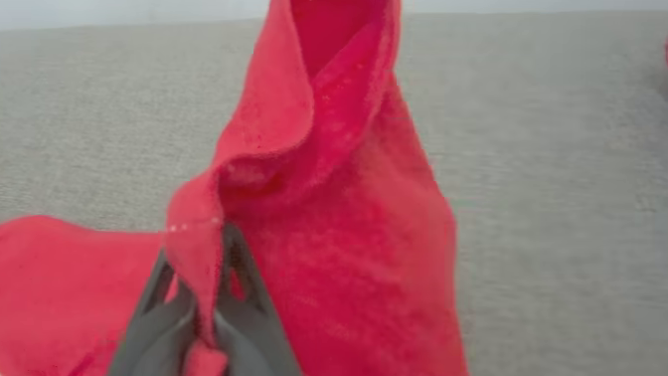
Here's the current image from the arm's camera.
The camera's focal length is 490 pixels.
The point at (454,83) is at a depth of 29.4 cm.
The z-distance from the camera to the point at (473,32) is 33.7 cm.
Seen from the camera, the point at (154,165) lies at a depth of 24.1 cm.
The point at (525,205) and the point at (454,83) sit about 9.2 cm from each other.
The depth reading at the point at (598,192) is 23.8 cm.
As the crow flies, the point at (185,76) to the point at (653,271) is 25.2 cm.
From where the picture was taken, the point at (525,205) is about 23.1 cm away.
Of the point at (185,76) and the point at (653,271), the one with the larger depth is the point at (185,76).
